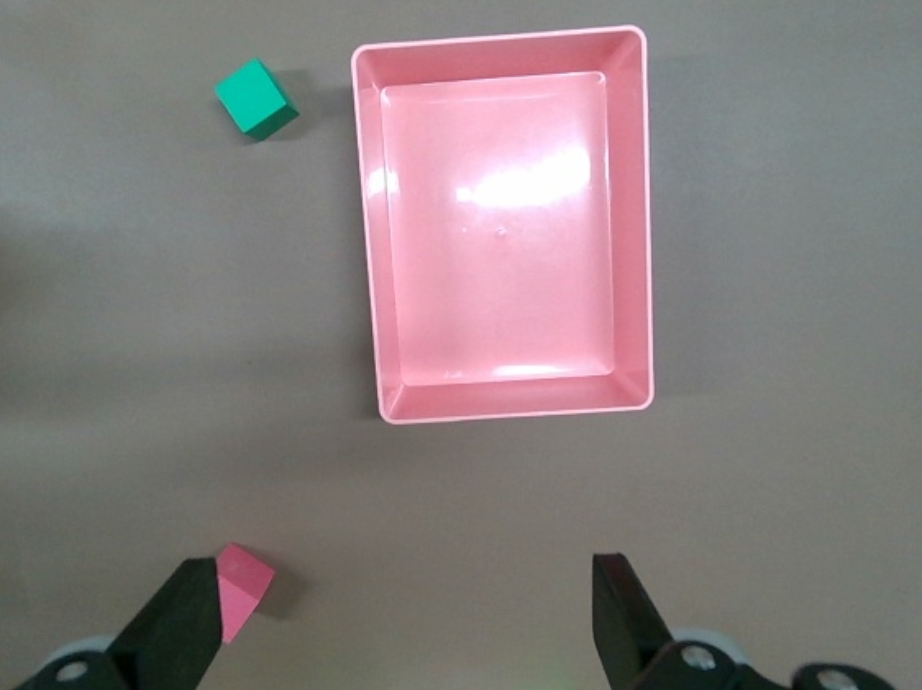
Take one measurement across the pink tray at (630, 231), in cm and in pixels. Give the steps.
Real span ≈ 32.5 cm
Opposite edges: (497, 36), (520, 415)
Span in pixels = √((520 - 497)² + (415 - 36)²) = 380 px
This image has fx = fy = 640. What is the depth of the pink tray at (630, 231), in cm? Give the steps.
Distance from the camera = focal length × real span / span in pixels = 640 × 32.5 / 380 = 54.7 cm
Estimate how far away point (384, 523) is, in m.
0.68
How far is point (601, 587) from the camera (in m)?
0.14
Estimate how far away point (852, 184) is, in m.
0.61
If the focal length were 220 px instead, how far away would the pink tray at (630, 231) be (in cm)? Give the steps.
Distance from the camera = focal length × real span / span in pixels = 220 × 32.5 / 380 = 18.8 cm
